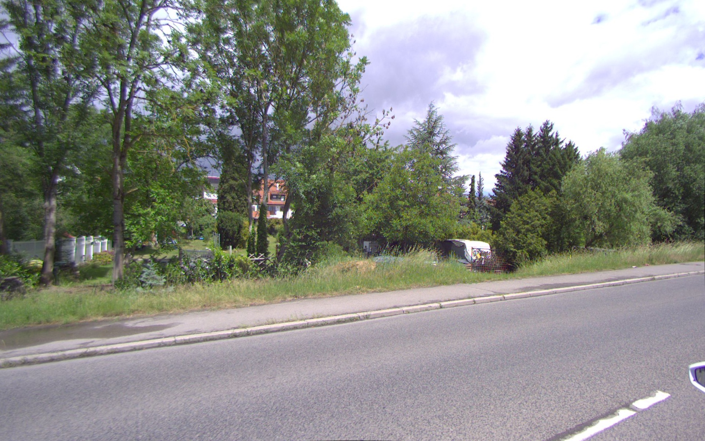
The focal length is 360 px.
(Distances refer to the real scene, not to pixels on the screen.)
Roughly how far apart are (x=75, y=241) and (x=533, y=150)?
50.2 m

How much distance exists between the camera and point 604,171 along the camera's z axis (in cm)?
2077

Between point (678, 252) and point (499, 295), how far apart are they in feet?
58.6

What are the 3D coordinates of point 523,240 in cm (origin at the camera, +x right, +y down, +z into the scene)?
(1067, 103, 2296)

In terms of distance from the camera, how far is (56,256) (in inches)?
807

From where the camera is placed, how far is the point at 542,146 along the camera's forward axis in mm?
47482

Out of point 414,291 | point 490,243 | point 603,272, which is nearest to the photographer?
point 414,291

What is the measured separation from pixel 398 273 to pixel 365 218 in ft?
50.5

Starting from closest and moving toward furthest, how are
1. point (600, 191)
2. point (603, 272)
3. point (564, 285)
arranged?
point (564, 285) < point (603, 272) < point (600, 191)

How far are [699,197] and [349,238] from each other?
111 feet

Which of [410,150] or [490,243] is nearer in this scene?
[490,243]

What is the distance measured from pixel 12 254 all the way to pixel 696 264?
29.2 meters

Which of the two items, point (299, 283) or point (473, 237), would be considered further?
point (473, 237)

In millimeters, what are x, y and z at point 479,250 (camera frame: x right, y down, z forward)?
(8142, 1717, 23653)

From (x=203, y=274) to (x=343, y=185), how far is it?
5.26 metres

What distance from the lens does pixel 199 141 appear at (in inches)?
802

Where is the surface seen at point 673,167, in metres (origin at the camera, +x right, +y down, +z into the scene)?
(27.27, -4.55, 30.97)

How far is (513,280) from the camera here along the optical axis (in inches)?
428

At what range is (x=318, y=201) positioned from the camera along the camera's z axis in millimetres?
11987

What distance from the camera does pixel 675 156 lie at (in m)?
30.0

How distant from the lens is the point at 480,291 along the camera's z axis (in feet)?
29.9

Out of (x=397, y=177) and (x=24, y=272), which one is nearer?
(x=24, y=272)

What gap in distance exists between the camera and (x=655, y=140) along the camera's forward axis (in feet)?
101
